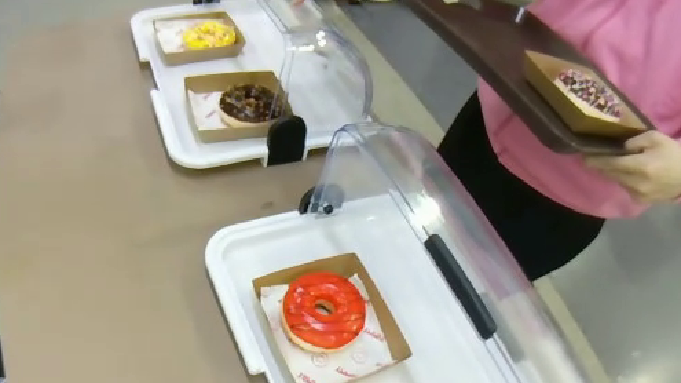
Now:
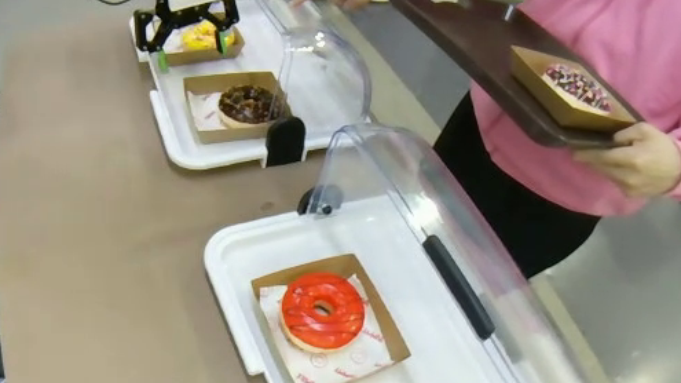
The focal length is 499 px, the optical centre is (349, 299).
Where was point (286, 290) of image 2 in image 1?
[287, 289]
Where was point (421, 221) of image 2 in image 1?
[423, 220]
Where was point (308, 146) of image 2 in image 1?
[309, 145]
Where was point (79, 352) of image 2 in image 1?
[79, 351]
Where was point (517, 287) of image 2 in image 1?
[521, 289]
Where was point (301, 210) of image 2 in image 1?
[302, 209]
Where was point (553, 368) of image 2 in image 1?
[555, 368]
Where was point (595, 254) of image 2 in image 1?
[596, 254]
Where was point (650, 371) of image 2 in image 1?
[650, 371]
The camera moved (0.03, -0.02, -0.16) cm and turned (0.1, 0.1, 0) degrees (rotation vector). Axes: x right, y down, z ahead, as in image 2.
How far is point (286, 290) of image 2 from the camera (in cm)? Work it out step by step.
Same point in image 1: (287, 289)
Lens distortion: small
With the camera's turn undone = (287, 289) rotated by (-0.1, -0.1, 0) degrees = (286, 290)
Disparity in x = 286 − 286 = 0 px, too small to triangulate
Estimated depth ≈ 52.9 cm
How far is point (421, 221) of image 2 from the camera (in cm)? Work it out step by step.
Same point in image 1: (423, 220)
Lens distortion: small
With the camera's turn undone = (423, 220) rotated by (-0.1, -0.1, 0) degrees = (422, 221)
Disparity in x = 422 − 421 = 1 px, too small to triangulate
Estimated depth ≈ 41.8 cm
